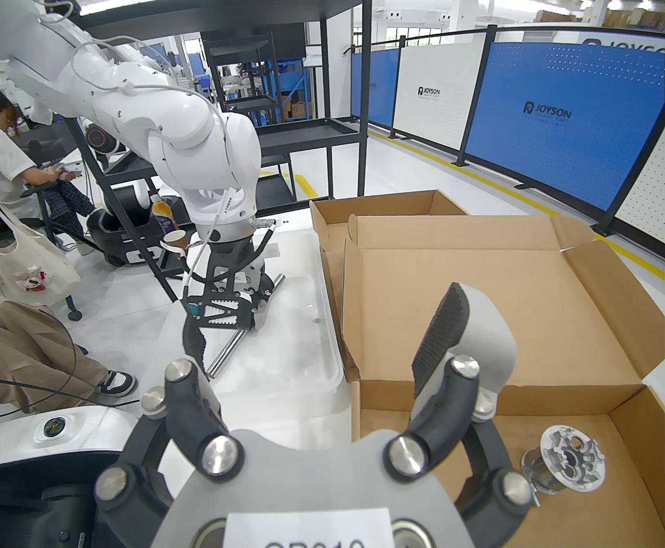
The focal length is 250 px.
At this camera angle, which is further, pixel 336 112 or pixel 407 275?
pixel 336 112

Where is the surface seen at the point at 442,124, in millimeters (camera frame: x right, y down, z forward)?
(1071, -1298, 2210)

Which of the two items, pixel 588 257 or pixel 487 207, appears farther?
pixel 487 207

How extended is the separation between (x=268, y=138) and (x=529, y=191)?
6.773ft

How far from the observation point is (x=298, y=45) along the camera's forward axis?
2001 mm

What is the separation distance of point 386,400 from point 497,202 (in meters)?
2.003

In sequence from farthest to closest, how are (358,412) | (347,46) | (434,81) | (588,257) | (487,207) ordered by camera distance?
(347,46), (434,81), (487,207), (588,257), (358,412)

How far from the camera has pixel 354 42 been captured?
280.2 centimetres

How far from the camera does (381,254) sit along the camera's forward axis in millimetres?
382

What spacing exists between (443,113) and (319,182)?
1276 mm

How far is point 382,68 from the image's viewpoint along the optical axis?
254.3 cm

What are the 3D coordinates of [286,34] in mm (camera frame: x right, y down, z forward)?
(-294, -1846, 1896)

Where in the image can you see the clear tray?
(292, 364)

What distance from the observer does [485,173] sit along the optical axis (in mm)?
2134

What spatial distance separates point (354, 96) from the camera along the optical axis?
2.845m

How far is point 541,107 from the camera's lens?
151.1cm

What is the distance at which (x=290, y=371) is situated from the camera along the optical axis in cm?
33.9

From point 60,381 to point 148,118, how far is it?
35.03 inches
